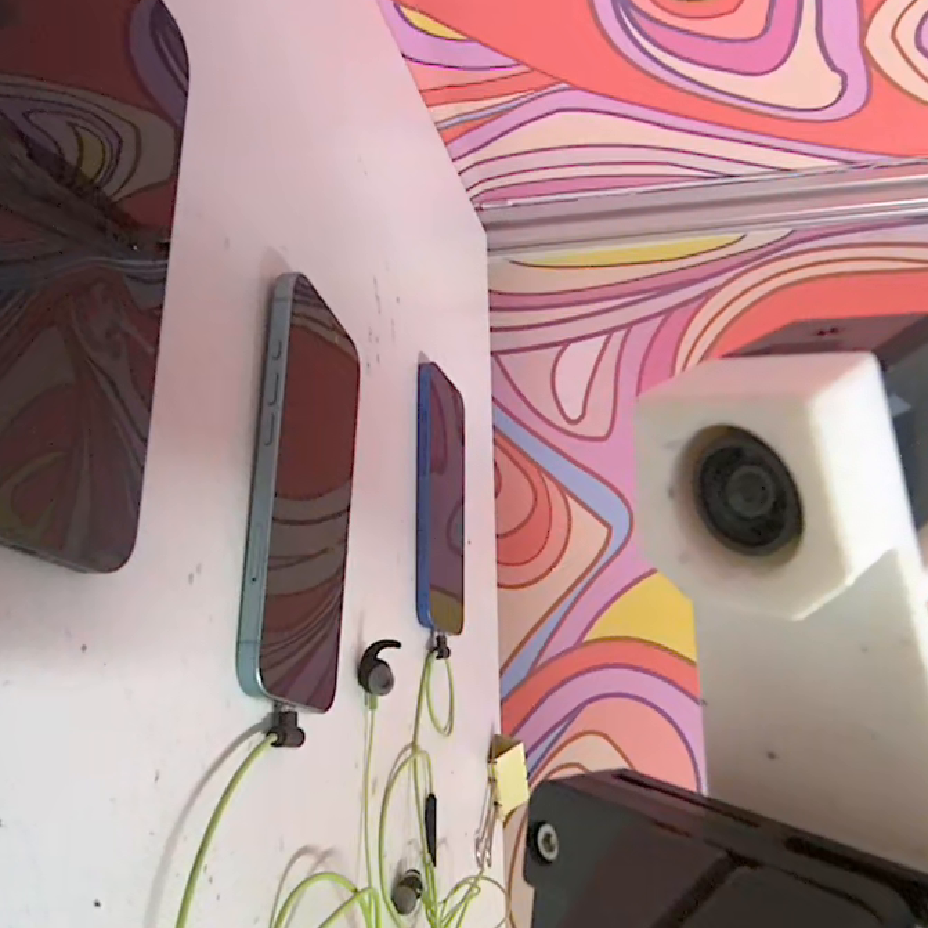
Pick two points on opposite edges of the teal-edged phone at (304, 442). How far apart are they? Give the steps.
True size: about 15.0 cm
Endpoints: (283, 708), (317, 290)
Apparent size = sqrt((317 - 283)^2 + (708 - 290)^2) = 419 px
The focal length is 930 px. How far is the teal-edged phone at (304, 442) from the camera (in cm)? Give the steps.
Distance from the camera = focal length * true size / apparent size = 930 * 15.0 / 419 = 33.3 cm
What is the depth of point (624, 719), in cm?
78.0
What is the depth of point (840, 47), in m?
0.631
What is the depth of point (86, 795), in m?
0.222
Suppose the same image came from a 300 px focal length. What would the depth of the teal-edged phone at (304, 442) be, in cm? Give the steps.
Distance from the camera = focal length * true size / apparent size = 300 * 15.0 / 419 = 10.7 cm
